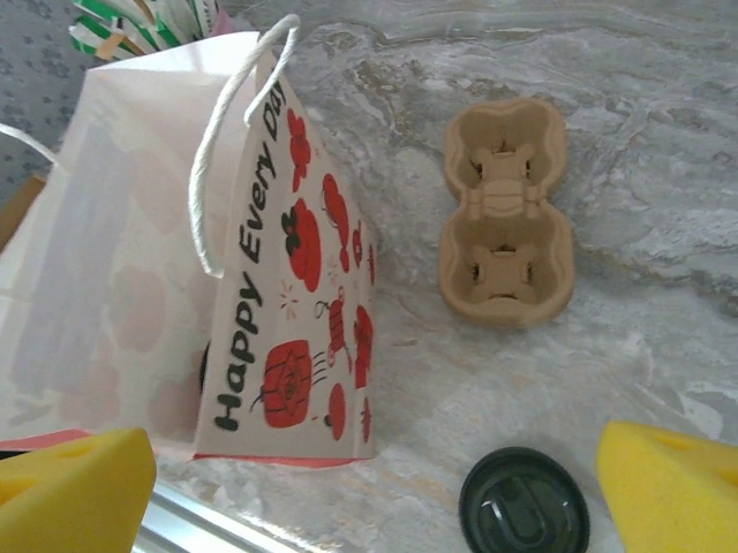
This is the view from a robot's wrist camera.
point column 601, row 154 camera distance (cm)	44.0
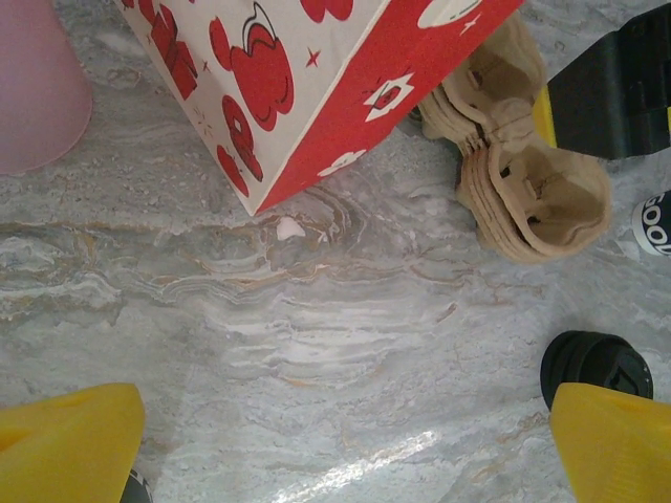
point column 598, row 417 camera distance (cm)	7.7
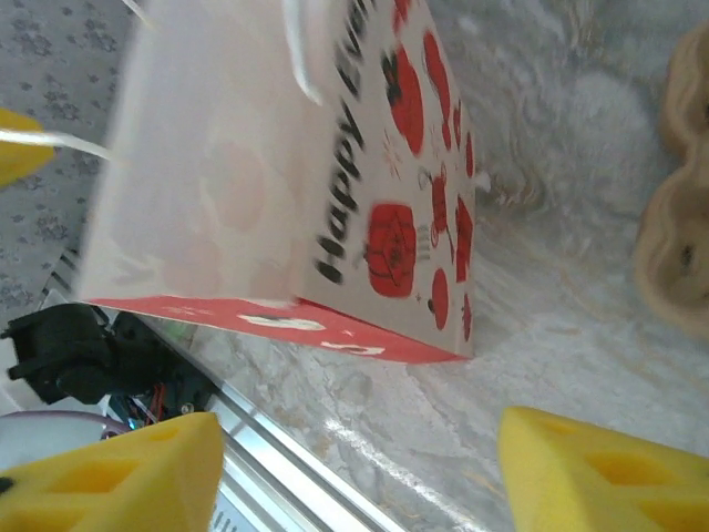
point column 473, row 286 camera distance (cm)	36.7
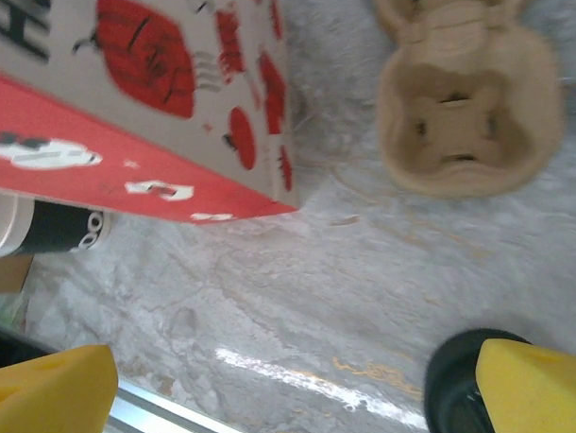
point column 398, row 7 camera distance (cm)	26.3
